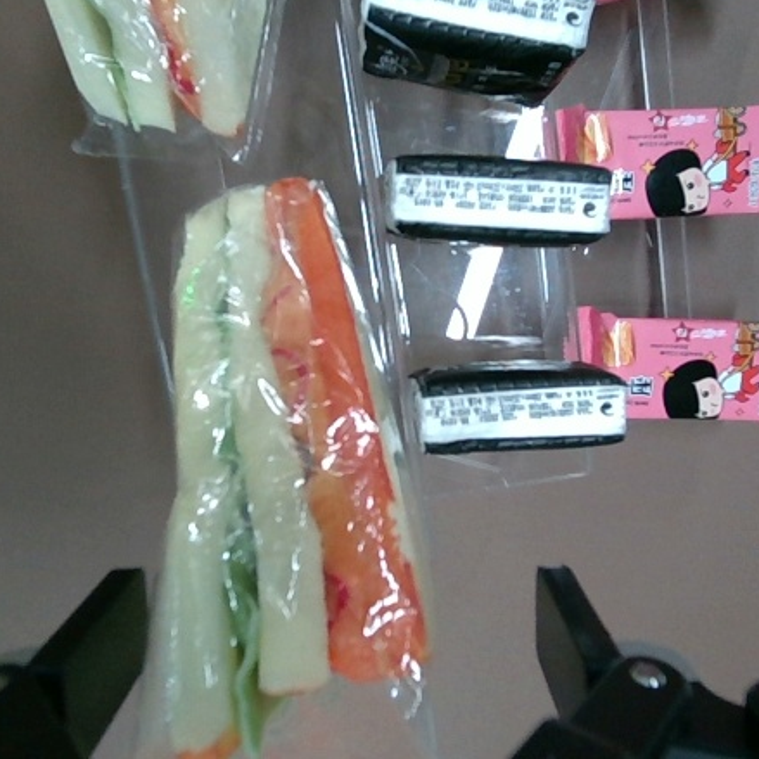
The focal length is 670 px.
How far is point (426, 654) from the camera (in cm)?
13.0
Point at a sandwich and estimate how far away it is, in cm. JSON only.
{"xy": [287, 467], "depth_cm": 14.3}
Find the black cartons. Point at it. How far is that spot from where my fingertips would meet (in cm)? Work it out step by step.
Where the fingertips would meet: at (347, 574), depth: about 15.5 cm
Black cartons: at (495, 199), depth: about 21.8 cm
Forward = object depth - fingertip depth = 21.8 - 15.5 = 6.3 cm
Right of the fingertips: about 4.4 cm
Down from the fingertips: about -10.1 cm
Straight-line distance = sqrt(forward^2 + right^2 + down^2) = sqrt(6.3^2 + 4.4^2 + (-10.1)^2) = 12.7 cm
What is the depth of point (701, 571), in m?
0.401
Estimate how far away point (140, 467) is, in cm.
36.6
